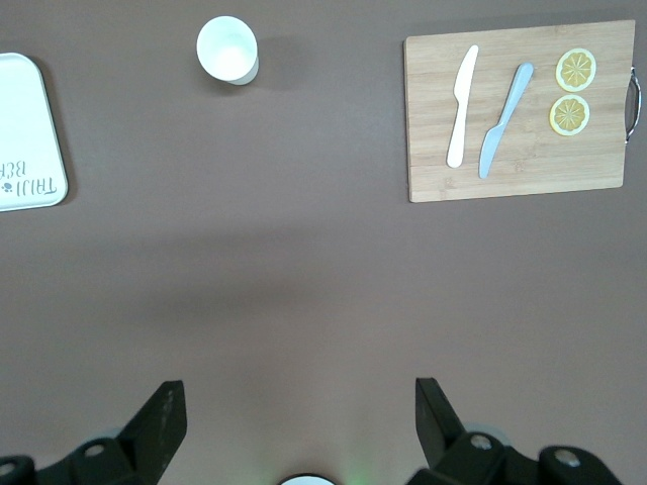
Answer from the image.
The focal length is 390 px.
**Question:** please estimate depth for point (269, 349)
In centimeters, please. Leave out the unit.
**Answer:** 65.5

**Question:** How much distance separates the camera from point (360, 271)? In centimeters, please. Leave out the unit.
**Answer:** 63.1

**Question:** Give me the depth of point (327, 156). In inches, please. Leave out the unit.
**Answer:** 23.5

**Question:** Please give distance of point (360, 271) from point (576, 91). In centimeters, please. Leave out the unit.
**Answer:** 42.1

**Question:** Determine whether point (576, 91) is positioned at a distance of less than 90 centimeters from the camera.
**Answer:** yes

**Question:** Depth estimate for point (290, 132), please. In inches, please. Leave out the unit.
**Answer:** 23.2

